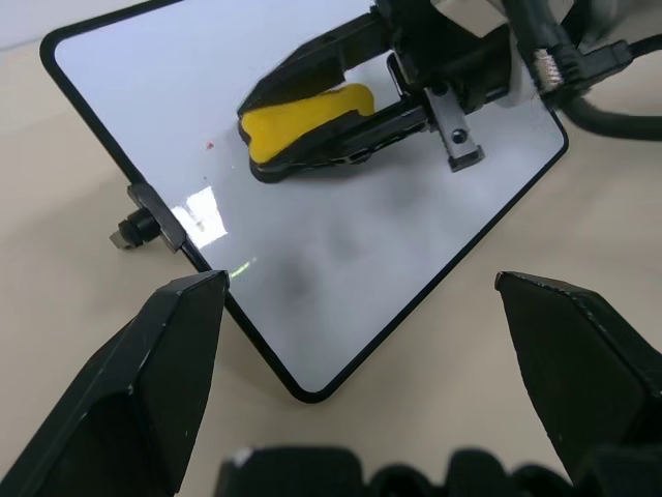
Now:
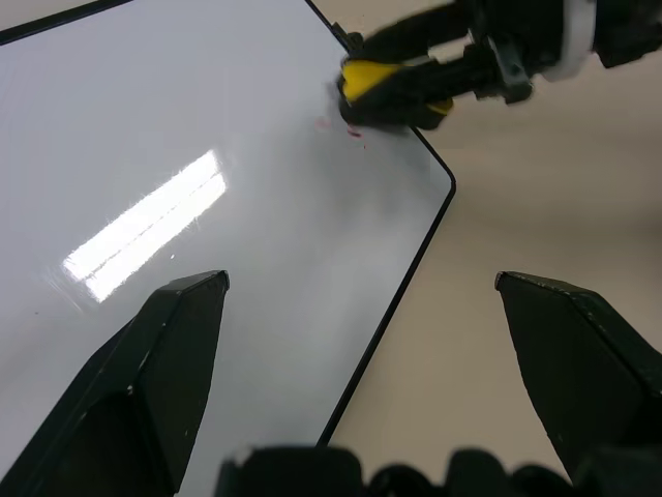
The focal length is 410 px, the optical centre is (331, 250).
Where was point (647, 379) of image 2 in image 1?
on the gripper
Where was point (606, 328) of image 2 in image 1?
on the gripper
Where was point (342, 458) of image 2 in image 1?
on the gripper
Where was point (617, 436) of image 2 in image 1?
on the gripper
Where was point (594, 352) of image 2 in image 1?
on the gripper
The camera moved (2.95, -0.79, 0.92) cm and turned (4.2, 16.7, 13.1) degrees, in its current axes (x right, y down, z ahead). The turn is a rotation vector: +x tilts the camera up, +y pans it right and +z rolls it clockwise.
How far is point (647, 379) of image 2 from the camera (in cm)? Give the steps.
Same point in image 1: it moves with the camera, so can't triangulate
Depth by eye ≈ 5.9 cm
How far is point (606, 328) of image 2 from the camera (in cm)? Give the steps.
Same point in image 1: it moves with the camera, so can't triangulate
Depth by eye ≈ 6.7 cm
